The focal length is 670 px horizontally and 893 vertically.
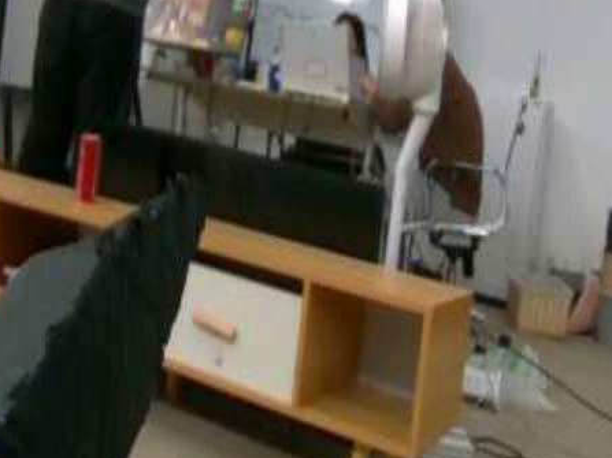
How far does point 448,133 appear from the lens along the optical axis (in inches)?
108.22

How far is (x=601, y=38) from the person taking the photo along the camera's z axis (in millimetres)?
3830

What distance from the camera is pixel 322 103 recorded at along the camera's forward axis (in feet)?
9.24

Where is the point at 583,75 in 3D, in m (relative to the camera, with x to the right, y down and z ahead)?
(1.721, -0.721, 3.888)

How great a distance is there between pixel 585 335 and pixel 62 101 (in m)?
2.75

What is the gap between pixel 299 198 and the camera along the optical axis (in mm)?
1803

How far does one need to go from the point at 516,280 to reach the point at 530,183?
0.67 metres

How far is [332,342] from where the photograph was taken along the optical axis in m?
1.57

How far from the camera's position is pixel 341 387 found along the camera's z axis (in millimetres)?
1639

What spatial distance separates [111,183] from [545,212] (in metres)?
2.86

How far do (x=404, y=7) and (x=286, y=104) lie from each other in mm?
1044

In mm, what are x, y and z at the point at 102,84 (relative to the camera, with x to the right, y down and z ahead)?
(-716, -400, 2556)

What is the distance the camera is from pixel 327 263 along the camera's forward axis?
61.62 inches

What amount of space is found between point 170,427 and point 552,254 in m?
2.97

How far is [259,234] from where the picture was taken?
1.85m

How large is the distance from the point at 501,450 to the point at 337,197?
2.466 feet

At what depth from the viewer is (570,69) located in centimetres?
393.1

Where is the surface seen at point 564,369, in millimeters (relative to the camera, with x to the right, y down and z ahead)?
(1155, 471, 2846)
